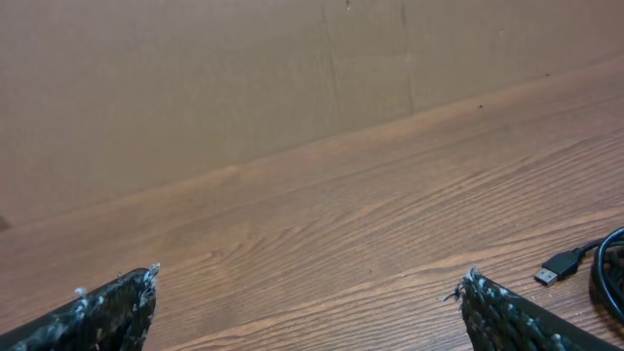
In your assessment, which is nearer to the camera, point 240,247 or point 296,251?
point 296,251

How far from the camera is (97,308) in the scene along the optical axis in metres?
0.071

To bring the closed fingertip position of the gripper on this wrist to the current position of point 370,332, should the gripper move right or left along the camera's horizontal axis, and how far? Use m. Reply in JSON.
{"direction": "right", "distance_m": 0.048}

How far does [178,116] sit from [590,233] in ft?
1.957

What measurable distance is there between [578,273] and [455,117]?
0.377m

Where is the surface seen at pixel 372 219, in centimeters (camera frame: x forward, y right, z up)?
(38.6, 7.3, -5.3)

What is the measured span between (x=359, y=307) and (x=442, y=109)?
1.583 feet

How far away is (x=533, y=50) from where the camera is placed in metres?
0.643

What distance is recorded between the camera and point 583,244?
289 millimetres

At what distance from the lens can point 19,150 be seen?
54.6 centimetres

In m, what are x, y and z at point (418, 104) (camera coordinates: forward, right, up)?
(0.647, 0.216, 0.146)

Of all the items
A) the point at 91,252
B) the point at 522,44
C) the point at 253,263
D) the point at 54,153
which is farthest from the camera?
the point at 522,44

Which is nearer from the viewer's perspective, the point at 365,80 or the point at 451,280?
the point at 451,280

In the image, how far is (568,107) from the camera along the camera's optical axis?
0.522 m

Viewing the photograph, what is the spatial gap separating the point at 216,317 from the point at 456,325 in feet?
0.714

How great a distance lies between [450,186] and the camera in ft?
1.336

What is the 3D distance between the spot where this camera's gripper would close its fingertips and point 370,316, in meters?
0.205

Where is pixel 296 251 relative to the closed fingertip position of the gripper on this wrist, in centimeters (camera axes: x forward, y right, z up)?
(27.1, -1.8, -5.3)

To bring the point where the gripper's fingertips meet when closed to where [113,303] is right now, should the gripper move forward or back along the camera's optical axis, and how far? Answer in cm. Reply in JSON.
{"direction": "back", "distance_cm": 1.9}

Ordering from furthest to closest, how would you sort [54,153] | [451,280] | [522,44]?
1. [522,44]
2. [54,153]
3. [451,280]

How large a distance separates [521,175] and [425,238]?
0.166 meters

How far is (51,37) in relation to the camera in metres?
0.484

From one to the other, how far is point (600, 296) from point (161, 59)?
625 millimetres

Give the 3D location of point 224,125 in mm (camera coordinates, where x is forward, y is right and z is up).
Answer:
(592, -165, 95)

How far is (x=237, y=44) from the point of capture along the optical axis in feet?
1.763

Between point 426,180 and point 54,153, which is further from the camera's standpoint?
point 54,153

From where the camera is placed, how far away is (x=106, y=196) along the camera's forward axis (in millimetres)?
607
